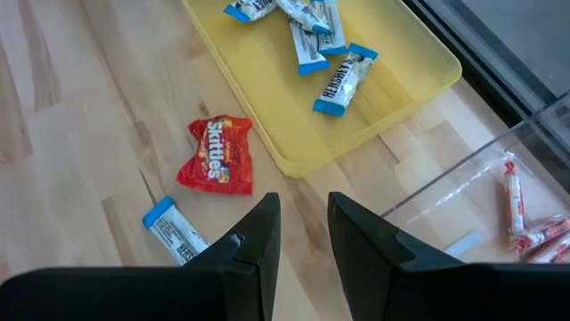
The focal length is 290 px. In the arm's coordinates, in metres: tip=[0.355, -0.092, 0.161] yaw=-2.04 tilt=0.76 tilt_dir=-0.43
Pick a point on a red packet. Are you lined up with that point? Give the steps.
Red packet: at (216, 170)
Where the gripper would land, going straight down: (301, 251)
Offset right in the picture ≈ -0.078 m
Offset up in the picture ≈ 0.070 m
Picture right, in the arm's axes = (cos(yaw), sin(yaw)) = (cos(-2.04), sin(-2.04)) = (-0.452, -0.892)
Picture up, in the arm's axes = (-sin(yaw), cos(yaw)) = (0.892, -0.452)
Move = offset right × picture right + offset up × picture up = -0.078 × (-0.452, -0.892) + 0.070 × (0.892, -0.452) = (0.098, 0.038) m
Target = tip + move = (0.355, -0.092) + (0.098, 0.038) = (0.453, -0.054) m
Distance to move = √(0.098² + 0.038²) = 0.105 m
Lined up (within 0.02 m)? 0.105 ≥ 0.02, so no
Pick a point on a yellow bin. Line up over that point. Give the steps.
Yellow bin: at (307, 137)
Where the gripper would land, going straight down: (301, 251)
Offset right in the picture ≈ 0.009 m
Offset up in the picture ≈ 0.111 m
Picture right, in the arm's axes = (cos(yaw), sin(yaw)) = (cos(-2.04), sin(-2.04)) = (-0.452, -0.892)
Picture up, in the arm's axes = (-sin(yaw), cos(yaw)) = (0.892, -0.452)
Move = offset right × picture right + offset up × picture up = 0.009 × (-0.452, -0.892) + 0.111 × (0.892, -0.452) = (0.095, -0.058) m
Target = tip + move = (0.355, -0.092) + (0.095, -0.058) = (0.450, -0.150) m
Distance to move = √(0.095² + (-0.058)²) = 0.111 m
Already lined up (within 0.02 m)? 0.111 ≥ 0.02, so no
